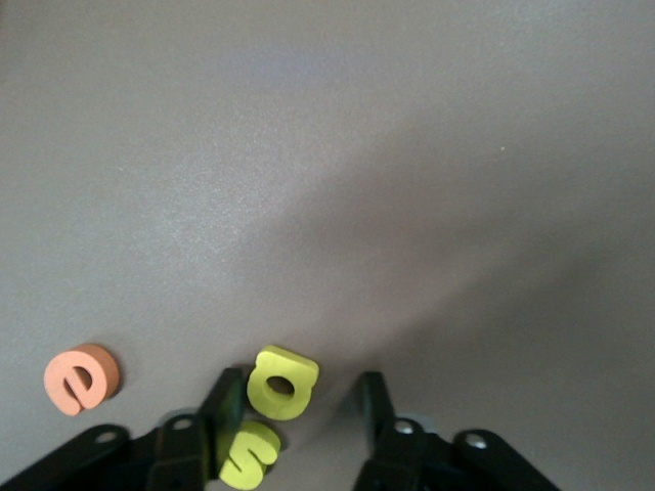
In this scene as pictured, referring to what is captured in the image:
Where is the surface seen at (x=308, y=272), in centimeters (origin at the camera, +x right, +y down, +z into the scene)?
(-0.8, 1.0, 15.3)

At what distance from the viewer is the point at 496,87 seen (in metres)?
0.142

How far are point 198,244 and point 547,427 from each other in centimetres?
15.3

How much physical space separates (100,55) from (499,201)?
16.0cm

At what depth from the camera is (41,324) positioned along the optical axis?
6.32 inches

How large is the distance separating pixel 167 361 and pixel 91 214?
0.066 m

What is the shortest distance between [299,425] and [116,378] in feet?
0.250

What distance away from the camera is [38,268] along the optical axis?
159 millimetres

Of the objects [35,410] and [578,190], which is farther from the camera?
[35,410]

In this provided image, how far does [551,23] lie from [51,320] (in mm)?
222

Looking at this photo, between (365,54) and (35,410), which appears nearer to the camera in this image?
(365,54)

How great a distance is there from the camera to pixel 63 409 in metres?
0.156

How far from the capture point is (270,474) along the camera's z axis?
0.162m

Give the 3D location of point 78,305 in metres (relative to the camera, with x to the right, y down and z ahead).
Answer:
(-0.102, 0.024, 0.159)

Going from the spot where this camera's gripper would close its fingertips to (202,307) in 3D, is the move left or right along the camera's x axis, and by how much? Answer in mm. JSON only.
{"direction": "left", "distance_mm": 40}

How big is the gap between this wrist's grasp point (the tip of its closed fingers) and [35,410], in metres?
0.113

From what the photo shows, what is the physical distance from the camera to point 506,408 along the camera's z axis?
15.3cm

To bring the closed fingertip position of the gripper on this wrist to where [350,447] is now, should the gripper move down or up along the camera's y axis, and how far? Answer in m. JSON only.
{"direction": "down", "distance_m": 0.021}

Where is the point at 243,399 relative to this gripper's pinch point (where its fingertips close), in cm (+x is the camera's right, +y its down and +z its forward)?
(-2.4, 0.1, -0.7)

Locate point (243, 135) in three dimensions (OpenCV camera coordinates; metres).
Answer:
(-0.033, -0.042, 0.149)

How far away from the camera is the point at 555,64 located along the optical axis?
140mm

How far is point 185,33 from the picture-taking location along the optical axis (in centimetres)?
14.7

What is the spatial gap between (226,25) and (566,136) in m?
0.131

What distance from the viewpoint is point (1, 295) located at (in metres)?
0.160
